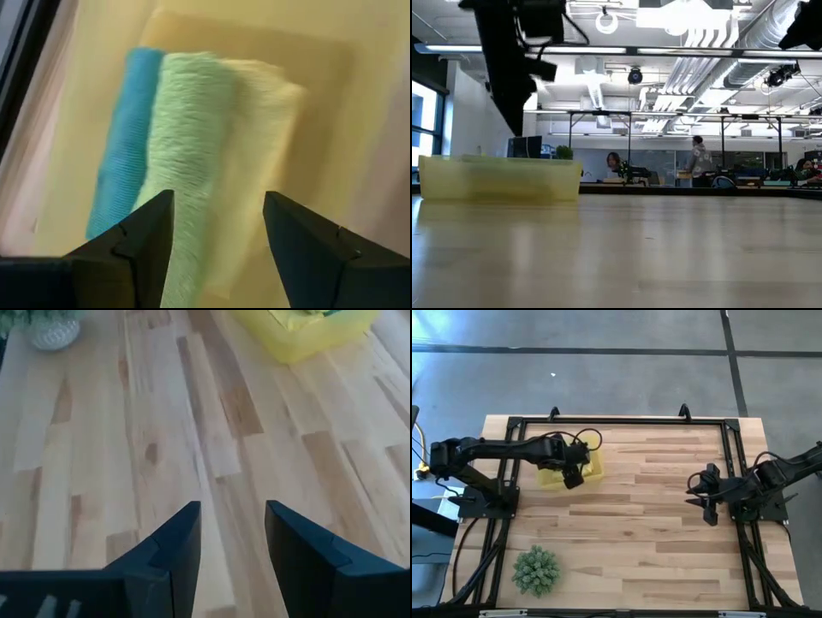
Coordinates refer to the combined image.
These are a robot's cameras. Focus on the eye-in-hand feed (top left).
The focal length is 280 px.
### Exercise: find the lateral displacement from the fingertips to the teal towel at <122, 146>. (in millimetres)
left: 62 millimetres

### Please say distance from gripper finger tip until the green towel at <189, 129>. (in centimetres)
6.2 centimetres

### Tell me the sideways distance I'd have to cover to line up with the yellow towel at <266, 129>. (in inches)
right: 1.1 inches

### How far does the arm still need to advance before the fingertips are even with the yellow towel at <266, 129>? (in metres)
0.062 metres

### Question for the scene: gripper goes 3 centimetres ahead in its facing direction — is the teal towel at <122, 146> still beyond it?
yes

